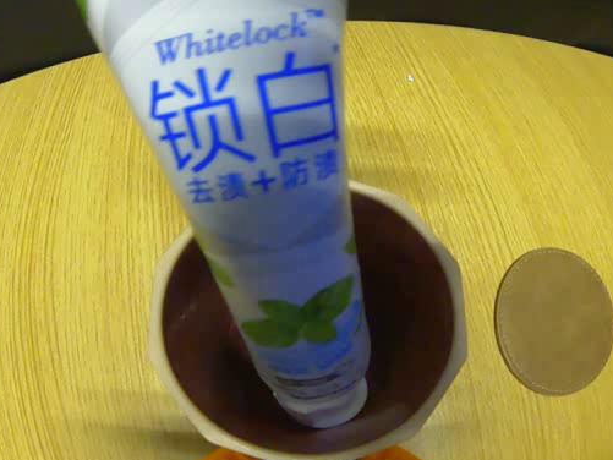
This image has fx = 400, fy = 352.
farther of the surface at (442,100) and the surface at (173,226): The surface at (442,100).
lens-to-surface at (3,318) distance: 7.7 in.
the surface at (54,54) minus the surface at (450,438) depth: 4.1 in.
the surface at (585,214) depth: 10.2 in.
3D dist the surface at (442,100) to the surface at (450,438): 11.1 in.
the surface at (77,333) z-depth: 7.8 in.
